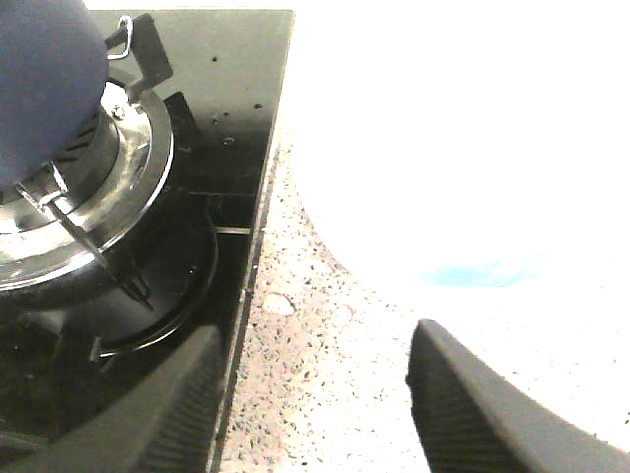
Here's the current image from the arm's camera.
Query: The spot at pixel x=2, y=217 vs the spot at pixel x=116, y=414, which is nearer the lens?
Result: The spot at pixel x=116, y=414
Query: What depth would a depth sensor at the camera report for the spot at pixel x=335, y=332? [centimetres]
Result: 25.4 cm
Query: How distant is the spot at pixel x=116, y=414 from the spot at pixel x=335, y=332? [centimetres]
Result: 18.4 cm
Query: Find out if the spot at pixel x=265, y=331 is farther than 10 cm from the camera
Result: Yes
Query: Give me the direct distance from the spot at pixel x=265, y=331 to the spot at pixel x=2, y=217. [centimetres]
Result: 16.2 cm
